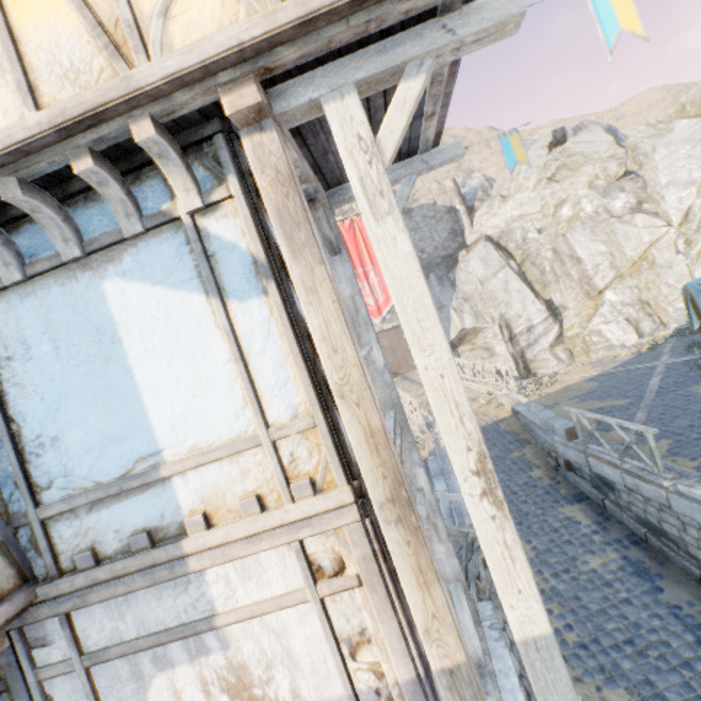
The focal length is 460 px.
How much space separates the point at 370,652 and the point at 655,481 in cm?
867

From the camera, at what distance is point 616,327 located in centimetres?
3063

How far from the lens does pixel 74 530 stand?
3724 mm

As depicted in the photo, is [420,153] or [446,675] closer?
[446,675]

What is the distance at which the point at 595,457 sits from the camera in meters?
11.8

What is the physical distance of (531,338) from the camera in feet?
118

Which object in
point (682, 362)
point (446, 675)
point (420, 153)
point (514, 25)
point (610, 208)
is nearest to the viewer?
point (514, 25)

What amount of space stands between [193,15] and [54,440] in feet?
10.5

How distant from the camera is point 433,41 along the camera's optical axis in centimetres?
298

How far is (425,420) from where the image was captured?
2089cm

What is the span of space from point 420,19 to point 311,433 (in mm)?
2951

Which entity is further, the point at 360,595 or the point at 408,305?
the point at 360,595

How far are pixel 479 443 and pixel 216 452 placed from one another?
6.25 feet

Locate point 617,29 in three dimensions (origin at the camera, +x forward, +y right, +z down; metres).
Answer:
(2.99, 1.78, -2.14)

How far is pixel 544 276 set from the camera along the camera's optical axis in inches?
1441

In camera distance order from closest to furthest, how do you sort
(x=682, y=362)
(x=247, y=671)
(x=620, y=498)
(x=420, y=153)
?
(x=247, y=671)
(x=420, y=153)
(x=620, y=498)
(x=682, y=362)

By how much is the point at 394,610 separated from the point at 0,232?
13.2 ft

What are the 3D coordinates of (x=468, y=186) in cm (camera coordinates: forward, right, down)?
(4320, 1111, -1562)

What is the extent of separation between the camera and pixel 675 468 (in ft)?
32.7

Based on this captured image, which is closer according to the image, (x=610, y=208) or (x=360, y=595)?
(x=360, y=595)

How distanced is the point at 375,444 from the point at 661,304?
32.2 metres

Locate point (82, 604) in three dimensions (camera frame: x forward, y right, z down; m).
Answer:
(3.71, -2.08, 1.96)

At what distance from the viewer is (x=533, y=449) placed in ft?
52.0
